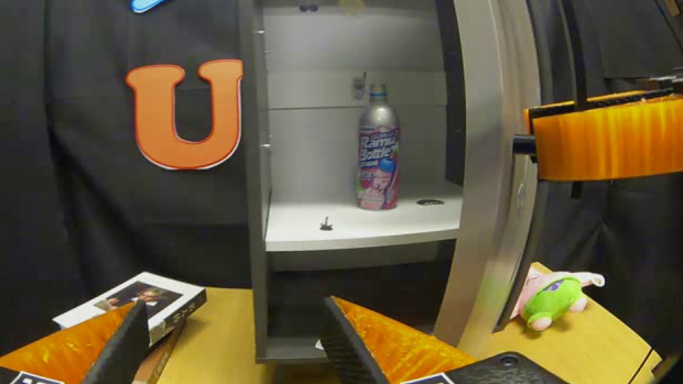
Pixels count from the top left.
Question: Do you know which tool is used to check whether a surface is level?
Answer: A spirit level

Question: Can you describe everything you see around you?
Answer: An open cabinet with white shelving holds a silver bottle with a colorful label and a small dark object. Books lie on a wooden surface to the left, and a green and pink plush toy sits to the right. Black cloth hangs behind, with an orange letter U on it, and orange gripper fingers show at the bottom.

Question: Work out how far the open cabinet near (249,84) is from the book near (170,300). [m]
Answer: 0.48 m

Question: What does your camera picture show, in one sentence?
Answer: It shows an open cabinet with a bottle on its shelf, with books on one side and a plush toy on the other.

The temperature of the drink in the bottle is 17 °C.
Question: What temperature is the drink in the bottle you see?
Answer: 17 °C

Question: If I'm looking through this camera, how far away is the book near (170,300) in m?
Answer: 0.56 m

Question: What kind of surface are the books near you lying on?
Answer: A light wooden tabletop

